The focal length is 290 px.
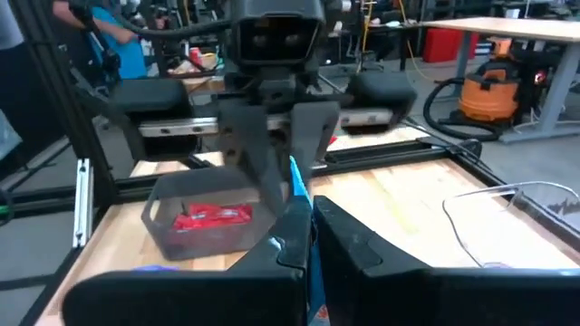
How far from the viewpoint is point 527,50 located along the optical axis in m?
2.986

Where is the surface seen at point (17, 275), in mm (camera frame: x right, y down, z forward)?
(-404, 171, 436)

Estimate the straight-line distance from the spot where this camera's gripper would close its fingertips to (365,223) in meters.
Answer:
0.409

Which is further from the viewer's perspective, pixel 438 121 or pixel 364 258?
pixel 438 121

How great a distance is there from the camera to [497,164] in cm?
229.6

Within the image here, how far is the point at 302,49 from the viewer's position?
0.176 meters

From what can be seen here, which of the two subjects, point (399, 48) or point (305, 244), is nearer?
point (305, 244)

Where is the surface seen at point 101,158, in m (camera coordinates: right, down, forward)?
(-0.348, -0.006, 0.542)

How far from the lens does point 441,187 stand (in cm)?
56.3

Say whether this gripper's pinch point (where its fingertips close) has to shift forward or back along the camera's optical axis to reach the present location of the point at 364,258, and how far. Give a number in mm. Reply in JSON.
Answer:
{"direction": "back", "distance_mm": 46}

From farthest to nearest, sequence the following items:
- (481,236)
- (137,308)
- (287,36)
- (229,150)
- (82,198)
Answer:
1. (82,198)
2. (481,236)
3. (229,150)
4. (287,36)
5. (137,308)

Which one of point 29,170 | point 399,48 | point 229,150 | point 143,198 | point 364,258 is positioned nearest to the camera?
point 364,258

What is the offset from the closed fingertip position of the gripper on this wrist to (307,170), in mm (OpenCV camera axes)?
(0, -13, 62)

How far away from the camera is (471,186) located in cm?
55.9

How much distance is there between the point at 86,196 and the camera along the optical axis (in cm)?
51.5

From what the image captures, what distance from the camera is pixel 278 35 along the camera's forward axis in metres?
0.162

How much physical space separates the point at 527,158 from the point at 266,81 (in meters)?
2.887

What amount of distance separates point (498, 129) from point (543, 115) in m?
0.340

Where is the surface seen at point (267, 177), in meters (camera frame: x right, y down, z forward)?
(-0.012, 0.009, 0.165)

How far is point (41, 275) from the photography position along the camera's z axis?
433 mm

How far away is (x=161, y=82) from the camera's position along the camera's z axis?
0.170m

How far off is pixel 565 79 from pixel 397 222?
114.45 inches

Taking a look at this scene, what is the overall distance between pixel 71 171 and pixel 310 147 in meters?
3.270

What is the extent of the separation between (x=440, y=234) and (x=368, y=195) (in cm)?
14.4

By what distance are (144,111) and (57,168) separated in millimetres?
3367

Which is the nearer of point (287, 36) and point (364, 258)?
point (364, 258)

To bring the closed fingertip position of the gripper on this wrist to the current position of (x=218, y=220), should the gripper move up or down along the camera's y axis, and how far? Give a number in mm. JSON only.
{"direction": "down", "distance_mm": 79}
